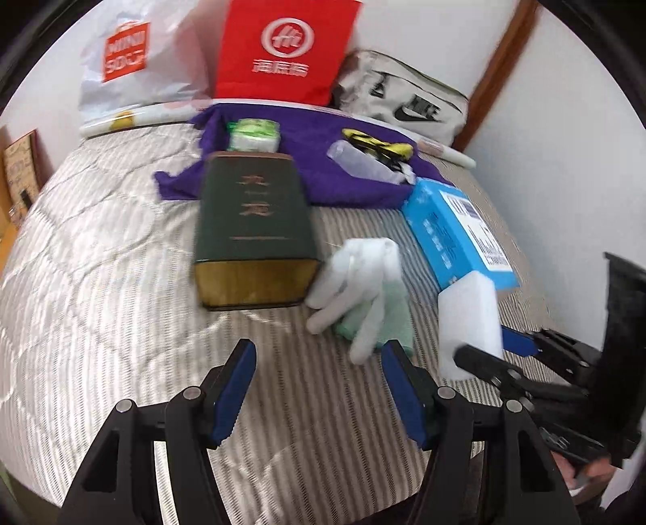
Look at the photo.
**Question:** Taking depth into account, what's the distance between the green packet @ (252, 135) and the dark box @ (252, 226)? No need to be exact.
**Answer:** ~17 cm

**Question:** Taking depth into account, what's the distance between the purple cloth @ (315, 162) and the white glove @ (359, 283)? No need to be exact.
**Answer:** ~20 cm

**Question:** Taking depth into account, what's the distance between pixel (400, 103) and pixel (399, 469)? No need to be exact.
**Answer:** ~59 cm

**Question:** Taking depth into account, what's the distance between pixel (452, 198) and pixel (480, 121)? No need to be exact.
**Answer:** ~62 cm

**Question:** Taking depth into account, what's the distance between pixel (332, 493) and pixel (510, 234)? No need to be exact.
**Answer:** ~58 cm

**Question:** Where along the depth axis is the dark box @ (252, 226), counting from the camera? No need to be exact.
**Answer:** ~14 cm

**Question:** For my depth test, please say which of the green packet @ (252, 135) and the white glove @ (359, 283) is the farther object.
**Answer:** the green packet

